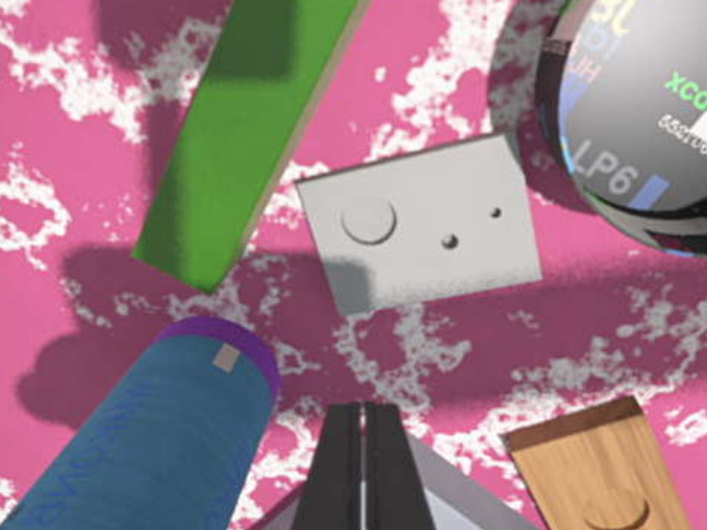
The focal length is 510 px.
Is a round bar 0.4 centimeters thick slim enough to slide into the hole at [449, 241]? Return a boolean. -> True
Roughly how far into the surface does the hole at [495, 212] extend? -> 0.4 centimeters
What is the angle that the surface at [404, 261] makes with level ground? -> 0 deg
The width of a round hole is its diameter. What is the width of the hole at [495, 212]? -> 0.4 centimeters
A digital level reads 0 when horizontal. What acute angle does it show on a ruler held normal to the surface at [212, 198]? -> 90 deg
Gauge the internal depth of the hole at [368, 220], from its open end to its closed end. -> 0.4 centimeters
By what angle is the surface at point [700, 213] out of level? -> 86 deg
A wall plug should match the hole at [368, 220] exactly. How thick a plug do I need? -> 2.1 centimeters
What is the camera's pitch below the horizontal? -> 63 deg
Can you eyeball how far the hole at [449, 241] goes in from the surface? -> 0.6 centimeters
